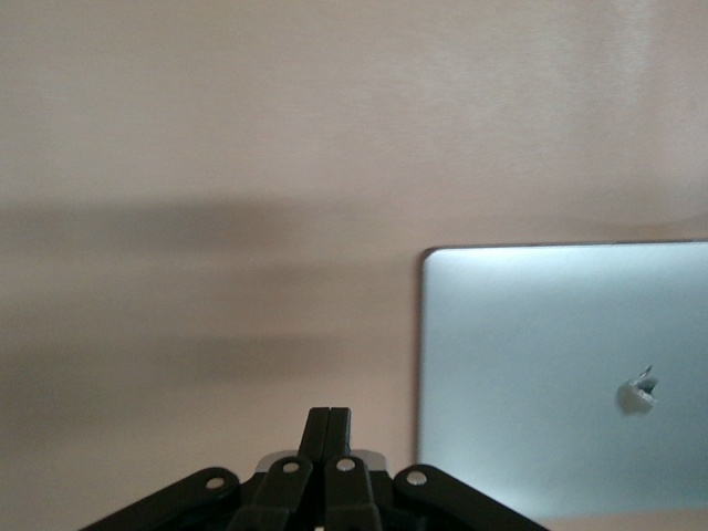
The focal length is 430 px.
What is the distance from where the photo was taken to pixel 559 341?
29.3cm

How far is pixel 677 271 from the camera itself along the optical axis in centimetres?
28.7

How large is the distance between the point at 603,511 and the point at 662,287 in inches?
7.34

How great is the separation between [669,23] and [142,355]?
0.38m

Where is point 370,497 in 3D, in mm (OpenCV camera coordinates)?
(3, 53, 100)

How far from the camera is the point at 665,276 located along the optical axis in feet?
0.94

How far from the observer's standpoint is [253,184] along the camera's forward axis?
0.25 m

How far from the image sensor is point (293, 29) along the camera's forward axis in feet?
0.76

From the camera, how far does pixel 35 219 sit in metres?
0.25

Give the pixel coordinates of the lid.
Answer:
[553, 375]

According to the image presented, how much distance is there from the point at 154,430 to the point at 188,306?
9.4cm

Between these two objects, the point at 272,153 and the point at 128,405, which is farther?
the point at 128,405

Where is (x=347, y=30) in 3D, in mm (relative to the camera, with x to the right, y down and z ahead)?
(-5, -131, 233)

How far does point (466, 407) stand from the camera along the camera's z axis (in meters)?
0.30

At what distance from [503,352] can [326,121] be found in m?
0.19

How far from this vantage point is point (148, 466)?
0.29 metres

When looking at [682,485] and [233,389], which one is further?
[682,485]

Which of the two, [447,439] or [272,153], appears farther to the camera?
[447,439]
